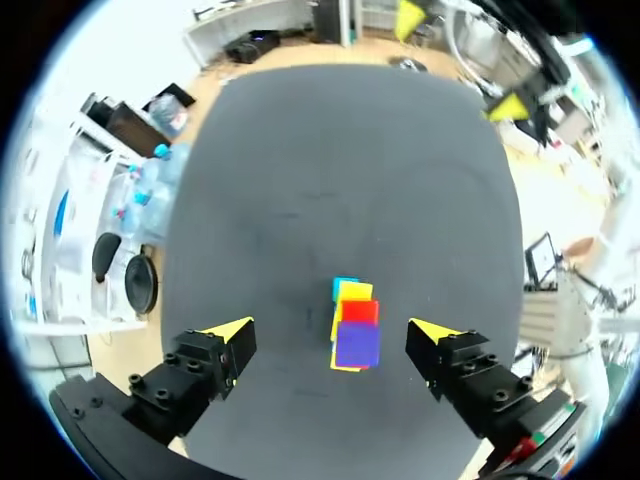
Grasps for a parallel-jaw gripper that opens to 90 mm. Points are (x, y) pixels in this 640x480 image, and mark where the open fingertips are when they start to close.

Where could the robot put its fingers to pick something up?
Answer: [[325, 328], [386, 328]]

